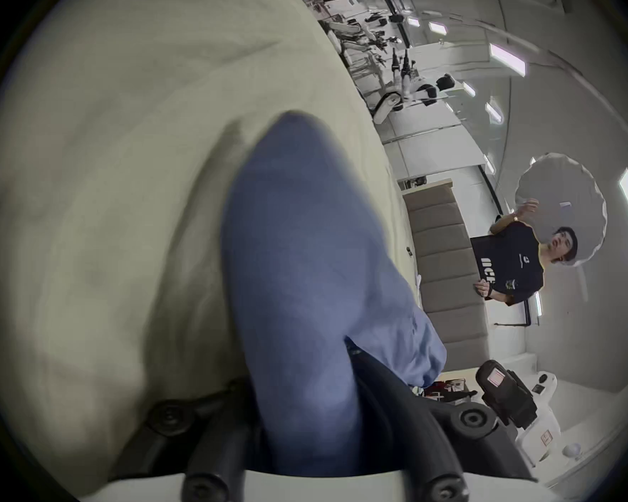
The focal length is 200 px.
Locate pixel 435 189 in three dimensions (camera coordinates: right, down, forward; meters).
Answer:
(0.806, -0.414, 1.144)

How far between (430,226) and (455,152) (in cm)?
220.7

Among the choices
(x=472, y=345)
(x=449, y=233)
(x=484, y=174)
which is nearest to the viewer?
(x=472, y=345)

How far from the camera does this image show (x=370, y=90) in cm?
368.9

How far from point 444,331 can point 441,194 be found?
0.850 m

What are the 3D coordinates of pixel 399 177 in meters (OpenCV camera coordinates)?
(1.237, -1.078, 2.637)

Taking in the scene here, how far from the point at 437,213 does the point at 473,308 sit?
1.973 feet

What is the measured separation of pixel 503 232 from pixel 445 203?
425 millimetres

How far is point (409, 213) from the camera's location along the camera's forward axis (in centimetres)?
118.1

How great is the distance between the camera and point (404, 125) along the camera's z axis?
2.969 metres

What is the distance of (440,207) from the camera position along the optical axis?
3.532ft

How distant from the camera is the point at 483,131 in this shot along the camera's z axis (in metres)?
5.457

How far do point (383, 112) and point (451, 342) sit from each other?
2.546m

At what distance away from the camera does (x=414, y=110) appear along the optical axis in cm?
298.6

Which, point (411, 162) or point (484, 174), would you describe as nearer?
point (411, 162)

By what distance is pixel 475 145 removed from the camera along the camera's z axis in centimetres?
208.8

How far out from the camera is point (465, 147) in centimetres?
217.2

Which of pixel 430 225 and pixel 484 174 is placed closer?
pixel 430 225

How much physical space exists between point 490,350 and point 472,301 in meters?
0.287

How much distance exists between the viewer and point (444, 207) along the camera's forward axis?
1.060 metres

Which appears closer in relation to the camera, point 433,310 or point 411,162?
point 433,310

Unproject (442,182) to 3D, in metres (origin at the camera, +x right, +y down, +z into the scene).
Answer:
(0.862, -0.464, 1.136)

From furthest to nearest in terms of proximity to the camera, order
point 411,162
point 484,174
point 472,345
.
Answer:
point 484,174 > point 411,162 > point 472,345
